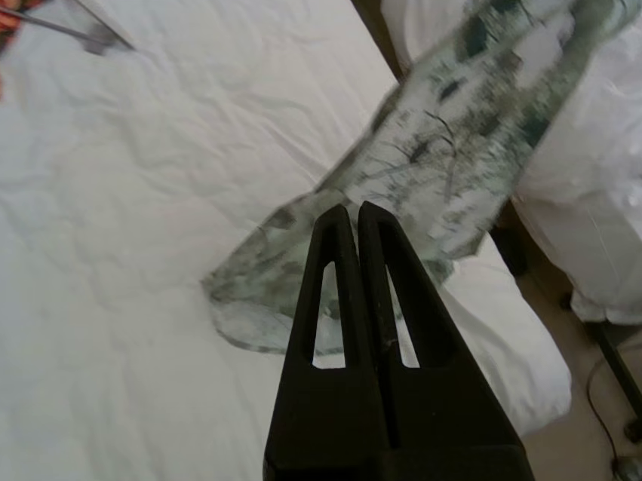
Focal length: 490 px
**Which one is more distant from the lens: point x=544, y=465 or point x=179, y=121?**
Point x=544, y=465

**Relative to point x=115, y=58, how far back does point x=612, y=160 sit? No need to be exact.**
~0.32 m

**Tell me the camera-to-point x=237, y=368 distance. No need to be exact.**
~0.64 m

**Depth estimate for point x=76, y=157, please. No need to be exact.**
~0.70 m

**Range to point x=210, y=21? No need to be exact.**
~0.91 m

